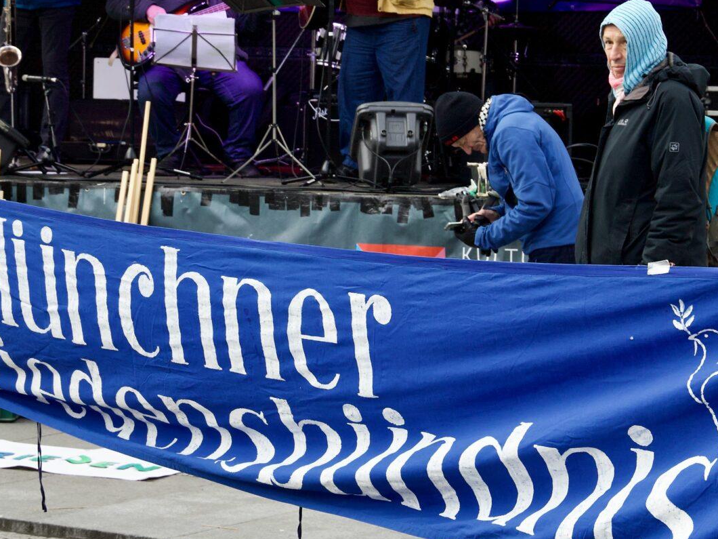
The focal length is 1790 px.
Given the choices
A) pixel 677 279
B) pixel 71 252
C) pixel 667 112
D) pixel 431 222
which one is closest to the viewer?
pixel 677 279

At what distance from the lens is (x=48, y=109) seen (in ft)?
44.7

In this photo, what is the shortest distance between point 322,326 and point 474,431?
2.01 ft

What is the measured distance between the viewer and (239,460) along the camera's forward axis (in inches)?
218

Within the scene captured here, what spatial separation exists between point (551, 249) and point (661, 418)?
12.1 feet

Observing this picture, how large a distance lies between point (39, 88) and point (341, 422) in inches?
449

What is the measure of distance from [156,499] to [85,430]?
2584mm

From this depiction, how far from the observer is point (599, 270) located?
15.4ft

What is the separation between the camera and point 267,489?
5.46 meters

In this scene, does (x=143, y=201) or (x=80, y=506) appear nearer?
(x=80, y=506)

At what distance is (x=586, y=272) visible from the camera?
472 centimetres

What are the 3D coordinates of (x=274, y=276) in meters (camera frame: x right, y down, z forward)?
(-0.25, 0.02, 5.36)

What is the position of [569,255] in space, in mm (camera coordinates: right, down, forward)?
(959, -62, 8147)

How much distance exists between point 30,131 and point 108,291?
10410 millimetres

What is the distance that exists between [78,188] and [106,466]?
259cm

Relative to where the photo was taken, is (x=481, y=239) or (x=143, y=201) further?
(x=143, y=201)

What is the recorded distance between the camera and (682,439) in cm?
447

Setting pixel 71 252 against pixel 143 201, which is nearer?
pixel 71 252

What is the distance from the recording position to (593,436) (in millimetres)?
4648

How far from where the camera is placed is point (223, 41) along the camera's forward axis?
13654mm

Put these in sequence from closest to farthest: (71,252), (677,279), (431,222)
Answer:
(677,279)
(71,252)
(431,222)

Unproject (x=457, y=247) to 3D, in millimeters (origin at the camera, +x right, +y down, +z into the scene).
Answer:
(560, -127, 10172)

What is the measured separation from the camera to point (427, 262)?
5.04 m
